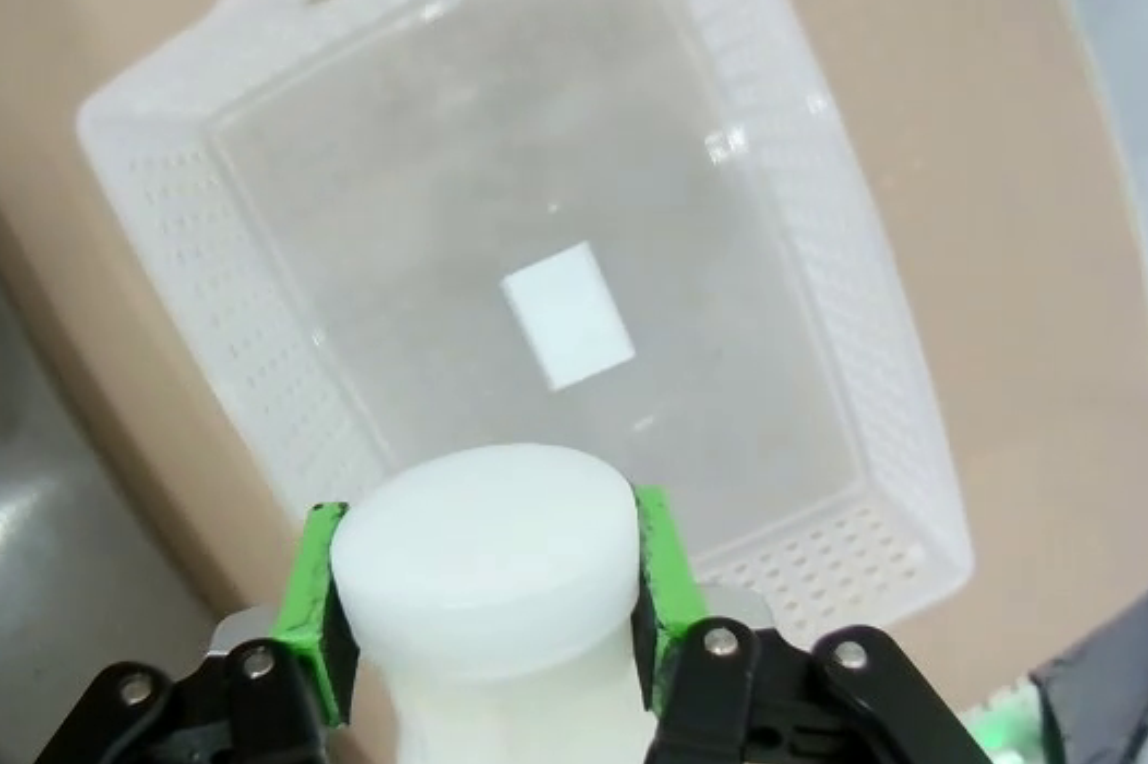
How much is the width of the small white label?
37 millimetres
